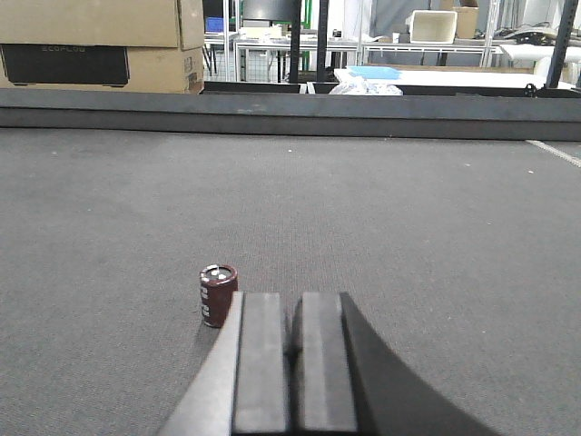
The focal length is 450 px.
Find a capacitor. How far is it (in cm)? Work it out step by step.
Location: (216, 294)
Edges: (219, 264), (219, 327)
Apparent size = 327 - 264 = 63 px
True size: about 5.1 cm
Depth = focal length * true size / apparent size = 450 * 5.1 / 63 = 36.4 cm
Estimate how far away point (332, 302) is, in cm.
10.9
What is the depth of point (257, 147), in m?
0.831
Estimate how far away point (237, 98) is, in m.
0.908
